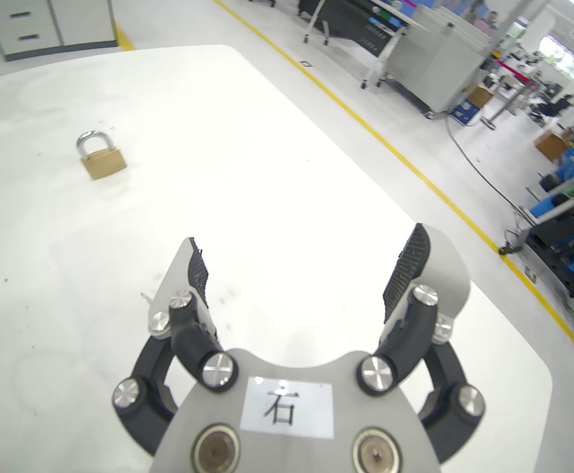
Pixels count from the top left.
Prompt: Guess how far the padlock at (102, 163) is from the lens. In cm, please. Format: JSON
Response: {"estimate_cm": 25.4}

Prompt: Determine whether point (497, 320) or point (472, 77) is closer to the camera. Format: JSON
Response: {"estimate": "point (497, 320)"}

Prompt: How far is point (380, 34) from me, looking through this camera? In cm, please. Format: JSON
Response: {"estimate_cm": 246.2}

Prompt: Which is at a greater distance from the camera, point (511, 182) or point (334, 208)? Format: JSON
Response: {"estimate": "point (511, 182)"}

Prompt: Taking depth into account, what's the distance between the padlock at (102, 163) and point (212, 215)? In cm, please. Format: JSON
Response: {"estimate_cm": 15.5}

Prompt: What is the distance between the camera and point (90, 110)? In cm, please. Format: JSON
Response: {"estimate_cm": 31.2}

